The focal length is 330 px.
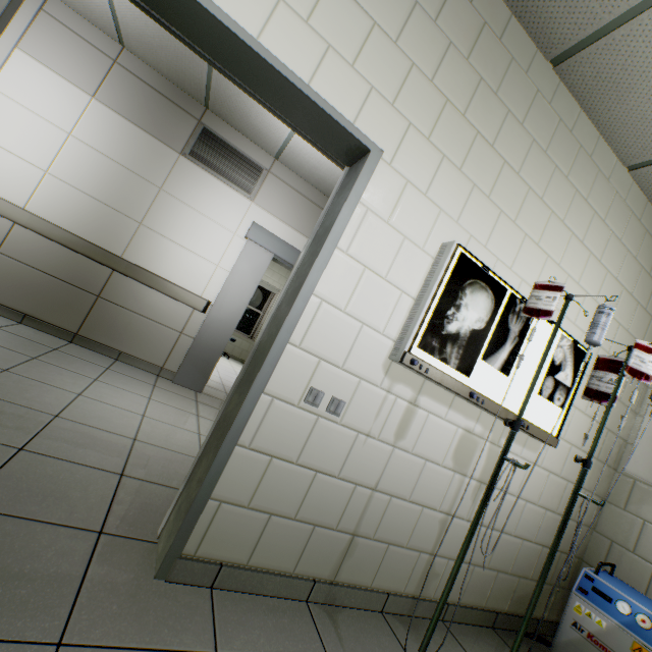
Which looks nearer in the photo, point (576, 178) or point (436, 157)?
point (436, 157)

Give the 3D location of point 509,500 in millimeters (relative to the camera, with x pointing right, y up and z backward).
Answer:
(1231, -1169, -2182)

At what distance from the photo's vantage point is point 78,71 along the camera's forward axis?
3.61m

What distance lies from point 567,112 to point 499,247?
3.34 ft

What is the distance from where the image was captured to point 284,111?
5.16 feet

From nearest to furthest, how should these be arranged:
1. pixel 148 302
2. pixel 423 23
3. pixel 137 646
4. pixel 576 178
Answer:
pixel 137 646 → pixel 423 23 → pixel 576 178 → pixel 148 302

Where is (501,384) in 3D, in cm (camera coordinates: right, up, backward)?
(103, -34, -191)

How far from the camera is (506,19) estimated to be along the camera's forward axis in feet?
5.92

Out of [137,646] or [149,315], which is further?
[149,315]

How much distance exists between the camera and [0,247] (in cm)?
349

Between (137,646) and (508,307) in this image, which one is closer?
(137,646)

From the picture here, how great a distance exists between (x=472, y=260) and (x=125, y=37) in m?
4.44

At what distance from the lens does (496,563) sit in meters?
2.19

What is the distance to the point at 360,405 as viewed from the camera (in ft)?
5.46

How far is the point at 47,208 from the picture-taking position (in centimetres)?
361

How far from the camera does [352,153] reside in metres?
1.63

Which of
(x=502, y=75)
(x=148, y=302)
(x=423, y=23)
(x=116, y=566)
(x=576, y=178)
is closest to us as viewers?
(x=116, y=566)

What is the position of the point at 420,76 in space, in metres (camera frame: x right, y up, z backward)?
(0.47, 1.24, -1.63)

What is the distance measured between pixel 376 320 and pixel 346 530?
3.62ft

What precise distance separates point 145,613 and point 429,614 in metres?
1.65

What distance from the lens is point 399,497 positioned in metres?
1.82

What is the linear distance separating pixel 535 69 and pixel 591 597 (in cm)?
302

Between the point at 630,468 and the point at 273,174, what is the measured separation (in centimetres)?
476
